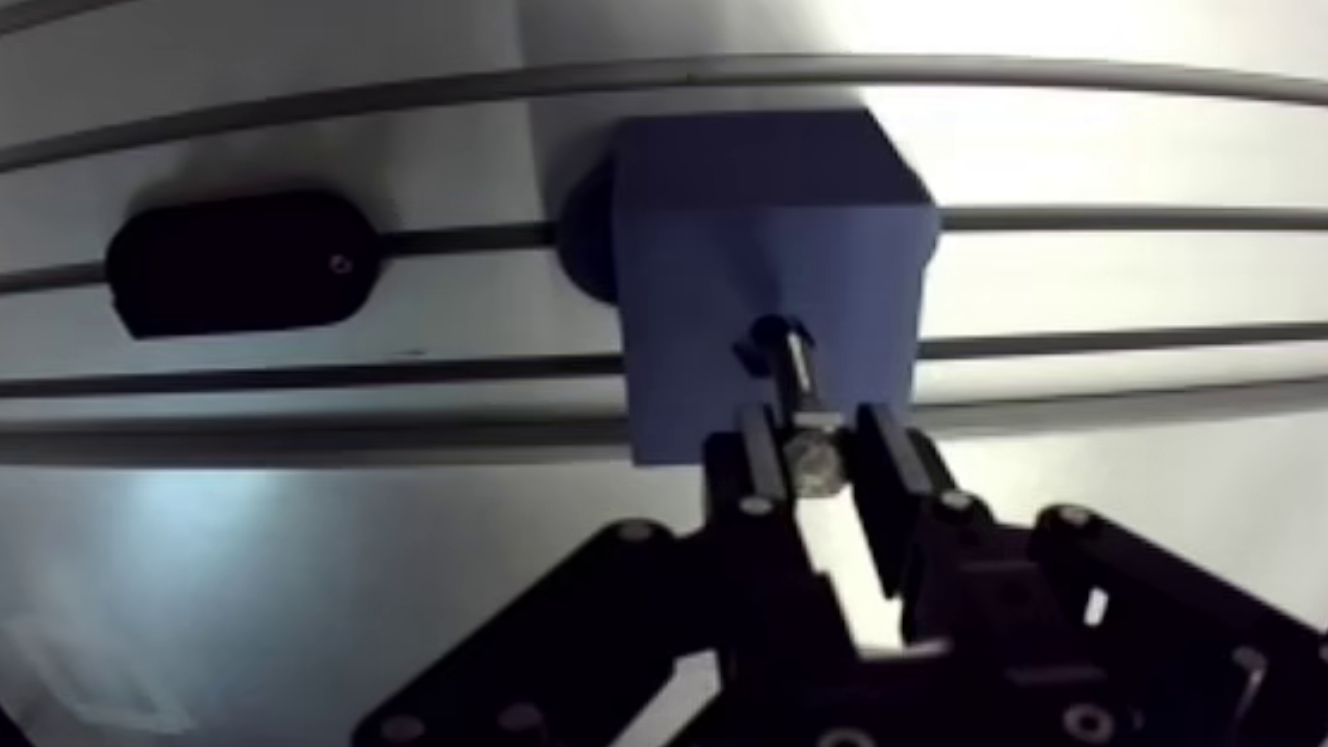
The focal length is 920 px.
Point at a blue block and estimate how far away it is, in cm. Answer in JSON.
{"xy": [769, 252], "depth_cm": 21.3}
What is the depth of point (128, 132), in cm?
27.0
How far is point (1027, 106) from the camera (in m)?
0.261
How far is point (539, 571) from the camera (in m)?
0.356
